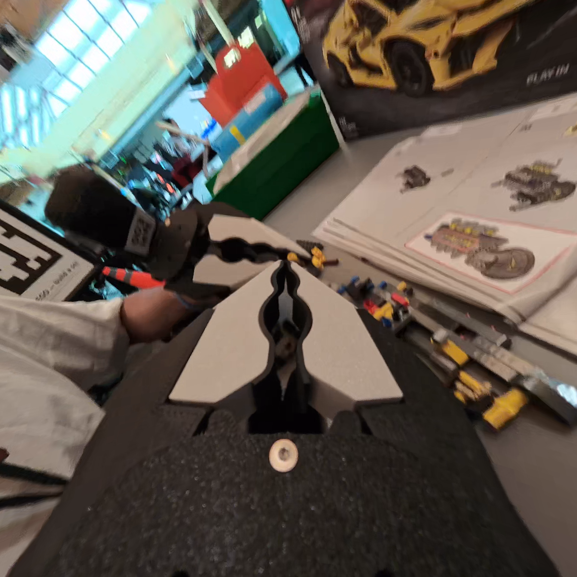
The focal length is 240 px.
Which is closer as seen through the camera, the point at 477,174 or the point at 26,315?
the point at 477,174

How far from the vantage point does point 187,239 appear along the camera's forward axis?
0.217 meters

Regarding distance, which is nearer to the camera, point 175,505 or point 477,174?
point 175,505

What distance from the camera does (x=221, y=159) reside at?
1133 mm

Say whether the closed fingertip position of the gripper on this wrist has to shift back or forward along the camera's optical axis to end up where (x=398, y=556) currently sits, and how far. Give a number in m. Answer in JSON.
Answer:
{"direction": "back", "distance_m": 0.114}

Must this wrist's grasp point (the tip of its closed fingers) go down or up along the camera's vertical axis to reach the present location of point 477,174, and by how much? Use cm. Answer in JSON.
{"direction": "up", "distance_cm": 9.4}

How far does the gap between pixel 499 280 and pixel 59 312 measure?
1.710ft

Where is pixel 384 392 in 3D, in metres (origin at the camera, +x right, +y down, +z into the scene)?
(0.026, 0.028, 0.066)

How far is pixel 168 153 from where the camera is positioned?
3352mm

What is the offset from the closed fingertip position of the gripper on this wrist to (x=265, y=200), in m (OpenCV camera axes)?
(-0.045, -0.163, 0.339)

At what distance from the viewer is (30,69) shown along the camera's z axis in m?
3.089

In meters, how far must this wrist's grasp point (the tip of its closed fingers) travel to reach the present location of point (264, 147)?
0.368

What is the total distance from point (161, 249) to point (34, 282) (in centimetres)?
60.0

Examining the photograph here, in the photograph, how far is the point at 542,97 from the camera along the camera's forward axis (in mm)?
245

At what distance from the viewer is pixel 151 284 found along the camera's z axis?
2.365 m

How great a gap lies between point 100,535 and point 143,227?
0.228 meters

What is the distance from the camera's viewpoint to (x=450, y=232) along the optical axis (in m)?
0.213

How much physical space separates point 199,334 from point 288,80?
525.6 cm

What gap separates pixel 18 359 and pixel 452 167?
545 mm

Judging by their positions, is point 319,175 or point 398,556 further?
point 319,175

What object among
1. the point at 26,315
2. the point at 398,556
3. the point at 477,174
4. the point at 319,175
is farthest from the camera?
the point at 319,175

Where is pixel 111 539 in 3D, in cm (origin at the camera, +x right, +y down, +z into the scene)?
(-2.9, 4.1, 4.0)

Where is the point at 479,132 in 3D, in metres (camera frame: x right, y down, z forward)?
(0.209, -0.170, 0.265)

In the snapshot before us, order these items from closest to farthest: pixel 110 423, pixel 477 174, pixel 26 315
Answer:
pixel 110 423 < pixel 477 174 < pixel 26 315

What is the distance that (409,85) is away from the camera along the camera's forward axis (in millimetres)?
320

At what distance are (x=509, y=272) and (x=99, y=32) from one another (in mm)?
6775

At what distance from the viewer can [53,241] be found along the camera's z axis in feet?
2.123
